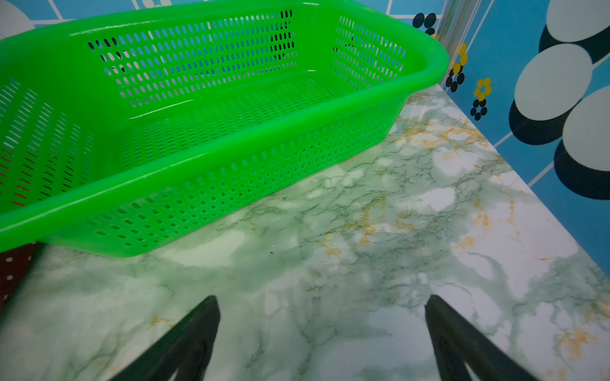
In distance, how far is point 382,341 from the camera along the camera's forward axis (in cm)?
14.8

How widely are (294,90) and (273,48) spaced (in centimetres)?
6.8

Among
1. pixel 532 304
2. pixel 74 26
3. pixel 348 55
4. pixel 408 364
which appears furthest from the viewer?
pixel 348 55

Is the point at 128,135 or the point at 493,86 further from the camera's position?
the point at 493,86

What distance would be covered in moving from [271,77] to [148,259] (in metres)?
0.29

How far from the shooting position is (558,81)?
0.810 ft

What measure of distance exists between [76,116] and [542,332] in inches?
17.81

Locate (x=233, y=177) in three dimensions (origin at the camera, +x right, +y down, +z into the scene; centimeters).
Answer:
(-6.2, -0.7, 16.2)

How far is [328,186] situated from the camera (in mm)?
228

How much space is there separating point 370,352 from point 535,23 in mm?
402

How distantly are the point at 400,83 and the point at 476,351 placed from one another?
169mm

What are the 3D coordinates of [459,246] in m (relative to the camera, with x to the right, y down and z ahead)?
(0.130, 0.051, 0.192)

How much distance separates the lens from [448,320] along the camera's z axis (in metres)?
0.07

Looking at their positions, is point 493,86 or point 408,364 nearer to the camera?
point 408,364

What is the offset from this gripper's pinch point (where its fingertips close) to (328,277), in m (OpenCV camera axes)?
(0.010, 0.018, 0.077)

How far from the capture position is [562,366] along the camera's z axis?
0.468 ft

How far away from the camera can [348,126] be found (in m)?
0.19

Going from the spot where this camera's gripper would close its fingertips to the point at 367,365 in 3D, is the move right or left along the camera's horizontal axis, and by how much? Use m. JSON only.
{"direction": "right", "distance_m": 0.034}

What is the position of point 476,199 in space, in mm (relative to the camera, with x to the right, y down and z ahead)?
(171, 13, 225)

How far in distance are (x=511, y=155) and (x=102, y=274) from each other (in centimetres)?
48.6

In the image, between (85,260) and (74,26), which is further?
(74,26)

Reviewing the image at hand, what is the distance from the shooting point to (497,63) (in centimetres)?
32.3

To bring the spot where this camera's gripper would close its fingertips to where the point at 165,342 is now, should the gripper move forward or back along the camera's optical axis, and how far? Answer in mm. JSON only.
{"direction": "back", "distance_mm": 21}

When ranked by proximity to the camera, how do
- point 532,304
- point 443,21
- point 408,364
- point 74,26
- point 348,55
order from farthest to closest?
point 443,21
point 348,55
point 74,26
point 532,304
point 408,364

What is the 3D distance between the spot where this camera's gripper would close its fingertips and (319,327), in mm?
71

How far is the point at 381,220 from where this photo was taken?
0.21 metres

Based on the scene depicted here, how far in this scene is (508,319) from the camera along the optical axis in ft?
0.52
